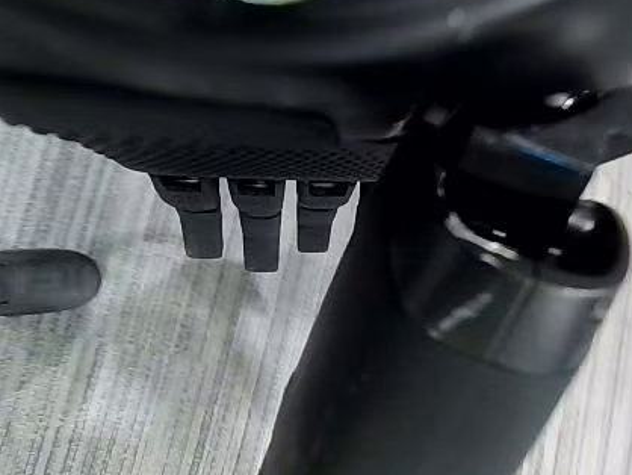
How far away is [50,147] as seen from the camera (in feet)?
1.764

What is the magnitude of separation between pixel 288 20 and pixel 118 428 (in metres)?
0.596

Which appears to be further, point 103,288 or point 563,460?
point 563,460

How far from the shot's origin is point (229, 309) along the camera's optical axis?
60.3 centimetres

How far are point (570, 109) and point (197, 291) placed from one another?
0.569 m

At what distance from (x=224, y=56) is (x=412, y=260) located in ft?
0.107

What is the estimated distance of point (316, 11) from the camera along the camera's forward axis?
5.2 cm

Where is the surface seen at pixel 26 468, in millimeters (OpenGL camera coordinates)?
(-323, -258, -500)

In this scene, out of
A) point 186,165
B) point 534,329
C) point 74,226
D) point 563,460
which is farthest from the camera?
point 563,460

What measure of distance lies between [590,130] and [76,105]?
0.214 feet

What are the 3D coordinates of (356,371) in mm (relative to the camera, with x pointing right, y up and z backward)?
(5, -18, -62)

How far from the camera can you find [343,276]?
0.068 meters

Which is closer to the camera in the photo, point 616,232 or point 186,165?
point 616,232

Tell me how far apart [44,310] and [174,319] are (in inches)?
5.63

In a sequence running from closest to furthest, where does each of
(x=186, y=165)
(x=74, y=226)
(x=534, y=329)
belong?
(x=534, y=329)
(x=186, y=165)
(x=74, y=226)

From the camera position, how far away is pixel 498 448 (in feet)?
0.197

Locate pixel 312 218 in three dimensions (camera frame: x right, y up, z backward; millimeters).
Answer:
(-2, 7, -173)

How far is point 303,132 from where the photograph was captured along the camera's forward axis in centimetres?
6.7

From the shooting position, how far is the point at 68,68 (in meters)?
0.058

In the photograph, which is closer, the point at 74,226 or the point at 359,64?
the point at 359,64

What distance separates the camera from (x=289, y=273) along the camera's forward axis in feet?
2.104

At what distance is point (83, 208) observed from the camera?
0.546 meters

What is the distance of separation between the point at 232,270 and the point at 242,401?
0.573 feet
